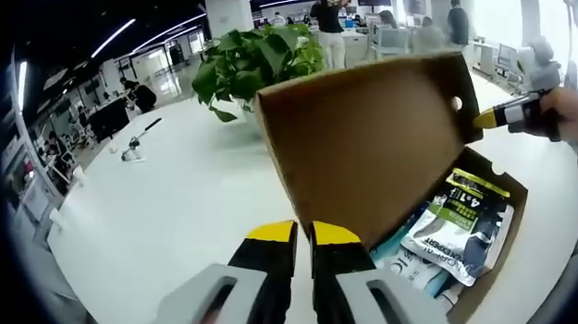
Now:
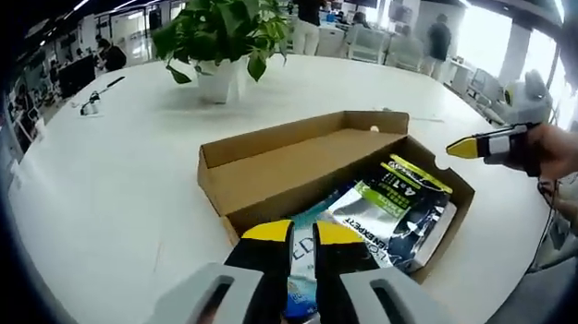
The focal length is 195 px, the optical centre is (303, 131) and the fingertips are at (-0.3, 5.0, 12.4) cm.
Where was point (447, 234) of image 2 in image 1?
[508, 235]
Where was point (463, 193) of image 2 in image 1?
[518, 194]
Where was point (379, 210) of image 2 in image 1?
[453, 225]
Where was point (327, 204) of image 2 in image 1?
[407, 228]
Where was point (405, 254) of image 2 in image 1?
[476, 262]
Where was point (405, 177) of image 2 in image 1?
[469, 189]
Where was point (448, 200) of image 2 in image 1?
[506, 204]
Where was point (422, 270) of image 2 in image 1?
[490, 274]
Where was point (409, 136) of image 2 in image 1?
[467, 147]
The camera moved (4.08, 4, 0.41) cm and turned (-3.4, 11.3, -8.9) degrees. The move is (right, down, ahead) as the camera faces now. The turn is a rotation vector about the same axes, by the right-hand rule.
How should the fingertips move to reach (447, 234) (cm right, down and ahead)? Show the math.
Same point in image 1: (508, 235)
Lens distortion: too large to triangulate
Depth by eye ≈ 16.9 cm
Right of the camera ≈ 17.9 cm
Down from the camera ≈ 12.9 cm
Offset = (right, down, depth) - fingertips = (17.9, 12.9, 16.9) - (-0.3, 5.0, 12.4) = (18.2, 7.9, 4.5) cm
Would the fingertips close on that exact spot? no
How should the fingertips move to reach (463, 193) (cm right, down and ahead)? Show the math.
Same point in image 1: (518, 194)
Lens distortion: too large to triangulate
Depth by eye ≈ 21.1 cm
Right of the camera ≈ 24.4 cm
Down from the camera ≈ 9.5 cm
Offset = (right, down, depth) - fingertips = (24.4, 9.5, 21.1) - (-0.3, 5.0, 12.4) = (24.7, 4.5, 8.7) cm
Would the fingertips close on that exact spot? no
